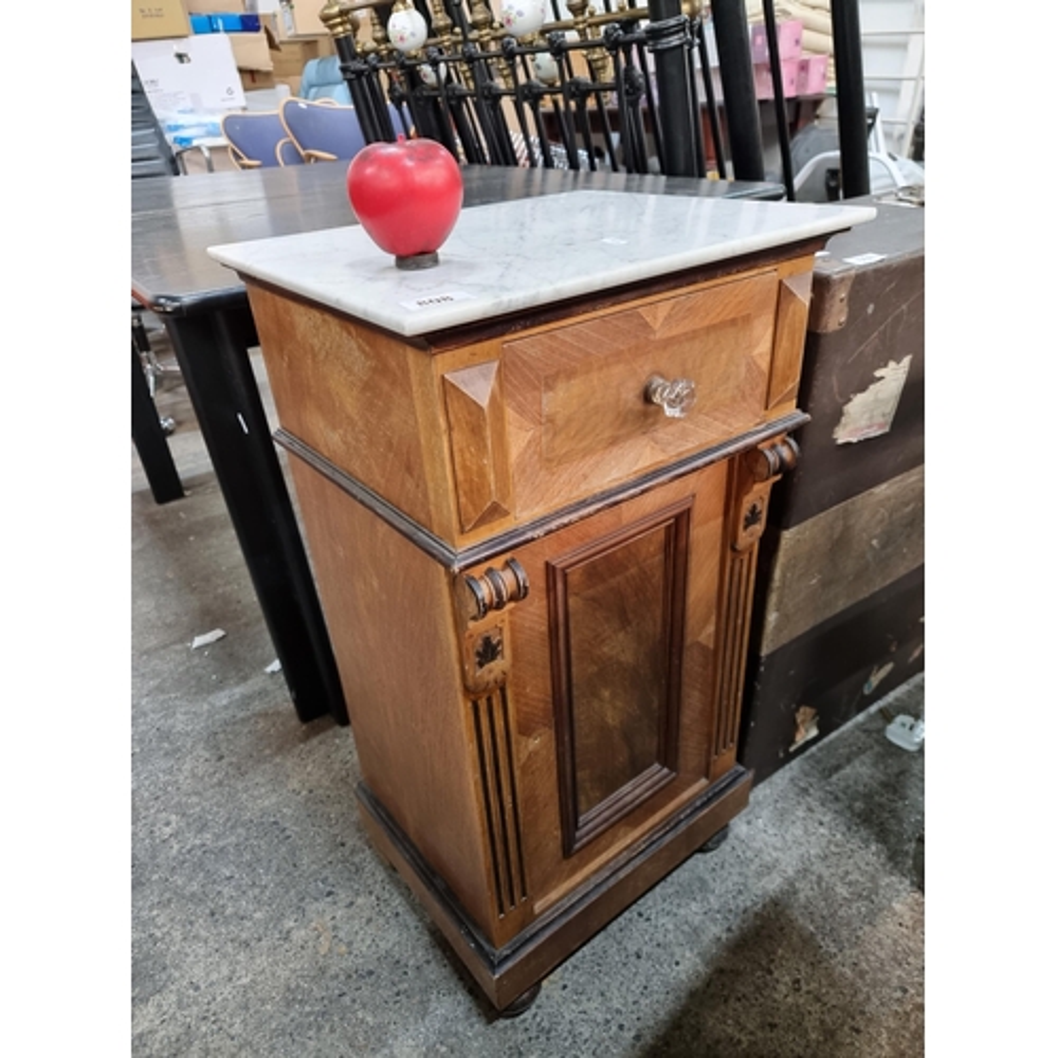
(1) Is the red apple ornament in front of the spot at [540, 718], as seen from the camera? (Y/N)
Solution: Y
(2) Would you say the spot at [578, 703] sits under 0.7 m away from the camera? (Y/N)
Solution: N
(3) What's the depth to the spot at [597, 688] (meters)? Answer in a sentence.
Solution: The spot at [597, 688] sits about 1.181 m away.
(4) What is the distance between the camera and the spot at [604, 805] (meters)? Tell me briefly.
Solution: Depth: 1.280 m.
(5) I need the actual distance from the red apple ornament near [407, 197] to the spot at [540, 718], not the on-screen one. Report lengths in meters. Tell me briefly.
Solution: Looks like 0.558 m.
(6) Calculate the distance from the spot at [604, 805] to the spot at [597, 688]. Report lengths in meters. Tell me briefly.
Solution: ~0.187 m
